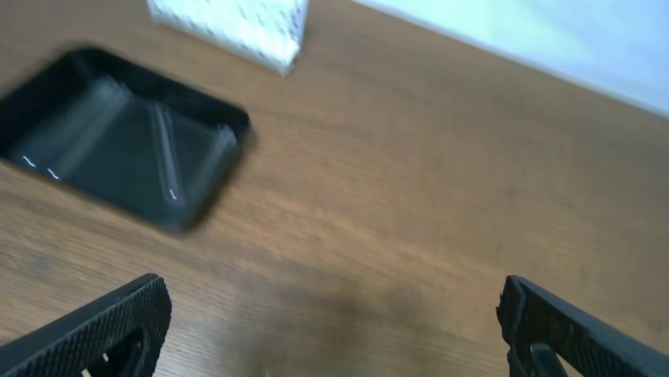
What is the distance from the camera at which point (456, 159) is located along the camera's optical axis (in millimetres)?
407

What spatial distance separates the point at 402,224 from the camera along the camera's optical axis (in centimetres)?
34.4

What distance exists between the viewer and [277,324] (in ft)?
0.890

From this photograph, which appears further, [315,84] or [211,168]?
[315,84]

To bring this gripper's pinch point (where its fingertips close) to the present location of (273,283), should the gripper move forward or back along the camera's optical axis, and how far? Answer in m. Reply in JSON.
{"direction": "forward", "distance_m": 0.188}

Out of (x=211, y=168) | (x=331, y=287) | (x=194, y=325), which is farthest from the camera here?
(x=211, y=168)

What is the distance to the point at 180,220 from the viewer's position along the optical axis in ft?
0.966

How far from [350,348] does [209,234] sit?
0.152 meters

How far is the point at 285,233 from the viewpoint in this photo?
312mm

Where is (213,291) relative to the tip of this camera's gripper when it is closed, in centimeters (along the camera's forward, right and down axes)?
(17.4, -9.6, 4.9)

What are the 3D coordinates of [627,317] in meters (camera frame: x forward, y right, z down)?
(0.345, 0.299, 0.128)

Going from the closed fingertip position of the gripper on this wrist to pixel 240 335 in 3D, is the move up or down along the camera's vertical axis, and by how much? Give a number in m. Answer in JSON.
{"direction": "down", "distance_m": 0.079}

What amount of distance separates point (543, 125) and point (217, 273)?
46.5cm

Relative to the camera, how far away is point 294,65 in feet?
1.410

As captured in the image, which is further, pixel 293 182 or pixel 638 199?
pixel 638 199

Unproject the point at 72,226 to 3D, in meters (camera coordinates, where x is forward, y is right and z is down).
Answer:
(0.275, -0.211, 0.028)

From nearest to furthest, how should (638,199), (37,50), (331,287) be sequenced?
(331,287)
(37,50)
(638,199)

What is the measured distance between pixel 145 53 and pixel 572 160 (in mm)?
548

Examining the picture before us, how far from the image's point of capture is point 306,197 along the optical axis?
0.336 metres

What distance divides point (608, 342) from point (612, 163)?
1.732ft

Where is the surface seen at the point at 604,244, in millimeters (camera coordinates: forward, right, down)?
(389, 311, 60)

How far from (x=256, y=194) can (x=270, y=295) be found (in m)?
0.097

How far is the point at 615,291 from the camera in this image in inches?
14.13

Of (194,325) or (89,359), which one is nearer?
(89,359)

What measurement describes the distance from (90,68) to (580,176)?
575 millimetres

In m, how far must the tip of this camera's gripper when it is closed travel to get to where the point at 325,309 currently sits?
0.198

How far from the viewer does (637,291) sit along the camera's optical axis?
1.198ft
